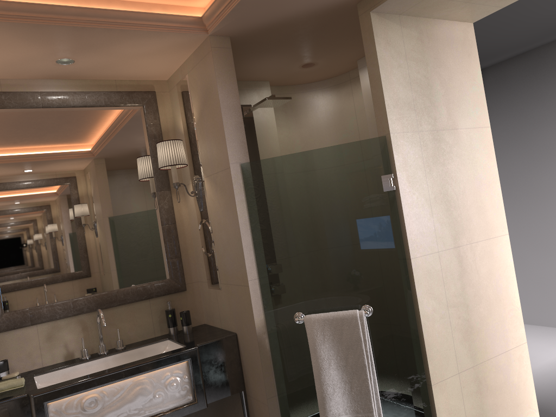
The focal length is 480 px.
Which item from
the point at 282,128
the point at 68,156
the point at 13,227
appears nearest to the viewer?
the point at 13,227

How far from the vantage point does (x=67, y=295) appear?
2771mm

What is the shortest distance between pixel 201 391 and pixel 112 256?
3.19 ft

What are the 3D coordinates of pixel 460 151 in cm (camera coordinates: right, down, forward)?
(100, -32, 265)

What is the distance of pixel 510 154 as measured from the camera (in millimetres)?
4821

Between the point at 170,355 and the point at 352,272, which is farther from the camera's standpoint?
the point at 352,272

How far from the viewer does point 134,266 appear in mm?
2979

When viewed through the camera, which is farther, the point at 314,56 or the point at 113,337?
the point at 314,56

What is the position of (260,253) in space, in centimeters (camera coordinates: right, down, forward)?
(-18, 47, 500)

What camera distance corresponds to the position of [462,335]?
252 cm

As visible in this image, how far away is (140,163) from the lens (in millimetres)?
3058

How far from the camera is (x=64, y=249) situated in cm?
279

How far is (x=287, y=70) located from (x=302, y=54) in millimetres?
311

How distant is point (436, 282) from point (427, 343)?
0.31 meters

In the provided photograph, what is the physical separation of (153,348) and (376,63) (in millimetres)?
2045

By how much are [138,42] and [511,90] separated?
12.3 ft

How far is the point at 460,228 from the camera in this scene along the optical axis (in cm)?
260

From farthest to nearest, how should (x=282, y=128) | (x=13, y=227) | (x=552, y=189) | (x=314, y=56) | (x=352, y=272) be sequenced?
(x=352, y=272), (x=552, y=189), (x=282, y=128), (x=314, y=56), (x=13, y=227)

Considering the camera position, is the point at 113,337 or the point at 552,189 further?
the point at 552,189

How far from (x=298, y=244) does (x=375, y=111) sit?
10.7 ft

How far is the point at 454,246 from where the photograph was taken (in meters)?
2.56

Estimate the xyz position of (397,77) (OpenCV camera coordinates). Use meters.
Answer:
(0.61, -0.67, 2.46)

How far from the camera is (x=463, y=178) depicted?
104 inches
